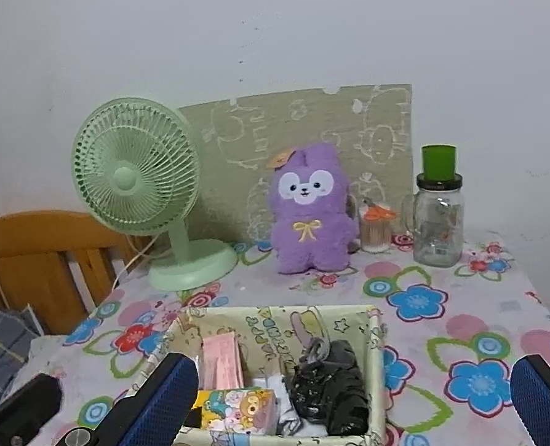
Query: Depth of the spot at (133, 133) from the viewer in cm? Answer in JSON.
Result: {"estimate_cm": 50.6}
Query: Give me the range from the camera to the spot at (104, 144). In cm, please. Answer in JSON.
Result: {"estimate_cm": 51.4}
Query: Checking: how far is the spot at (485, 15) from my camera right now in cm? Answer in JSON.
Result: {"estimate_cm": 52.1}
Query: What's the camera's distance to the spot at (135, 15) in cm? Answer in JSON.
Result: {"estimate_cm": 65.9}
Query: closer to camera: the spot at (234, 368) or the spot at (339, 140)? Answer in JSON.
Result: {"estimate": "spot at (234, 368)"}
